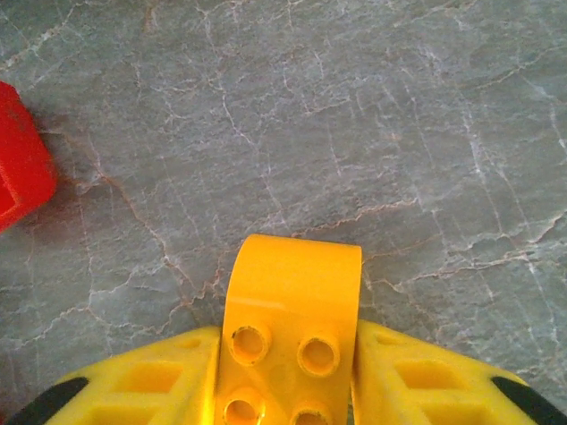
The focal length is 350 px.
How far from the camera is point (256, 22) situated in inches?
4.17

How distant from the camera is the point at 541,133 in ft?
0.30

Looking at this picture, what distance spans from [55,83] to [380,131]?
0.357 ft

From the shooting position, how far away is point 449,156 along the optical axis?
0.10 meters

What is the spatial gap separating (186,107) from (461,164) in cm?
8.3

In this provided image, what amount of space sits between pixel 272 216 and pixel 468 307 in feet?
0.19

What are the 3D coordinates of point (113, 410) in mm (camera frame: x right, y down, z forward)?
(-29, 33, 59)

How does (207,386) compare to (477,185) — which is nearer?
(207,386)

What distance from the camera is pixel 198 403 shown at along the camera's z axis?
0.217ft

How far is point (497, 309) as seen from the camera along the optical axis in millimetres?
92

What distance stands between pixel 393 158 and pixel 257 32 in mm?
56

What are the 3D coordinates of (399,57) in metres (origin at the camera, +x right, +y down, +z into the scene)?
(0.033, -0.044, 0.098)

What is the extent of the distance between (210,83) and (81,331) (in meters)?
0.09

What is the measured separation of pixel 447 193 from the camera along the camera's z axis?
0.10 m

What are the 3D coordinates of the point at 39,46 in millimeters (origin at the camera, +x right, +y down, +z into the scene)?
(-84, -57, 119)

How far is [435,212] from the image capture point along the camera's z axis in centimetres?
9.5

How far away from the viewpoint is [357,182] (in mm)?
99

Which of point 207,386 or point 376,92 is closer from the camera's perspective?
point 207,386

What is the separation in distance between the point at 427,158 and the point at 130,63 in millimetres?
98

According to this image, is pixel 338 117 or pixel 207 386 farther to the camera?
pixel 338 117

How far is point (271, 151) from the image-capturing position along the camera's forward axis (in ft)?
0.34
